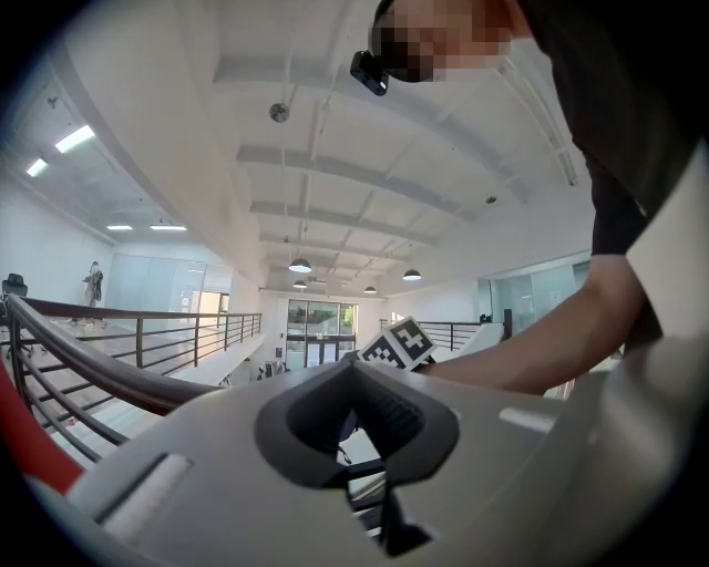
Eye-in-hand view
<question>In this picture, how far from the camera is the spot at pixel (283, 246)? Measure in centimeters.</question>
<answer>544.1</answer>
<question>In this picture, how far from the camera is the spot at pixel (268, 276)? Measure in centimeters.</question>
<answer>668.5</answer>
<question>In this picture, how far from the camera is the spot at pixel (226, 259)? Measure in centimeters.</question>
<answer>306.4</answer>
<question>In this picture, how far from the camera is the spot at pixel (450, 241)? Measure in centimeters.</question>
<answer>437.3</answer>
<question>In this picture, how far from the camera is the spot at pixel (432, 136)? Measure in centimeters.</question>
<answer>164.4</answer>
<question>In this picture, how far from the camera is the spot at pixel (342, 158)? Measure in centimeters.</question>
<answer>244.3</answer>
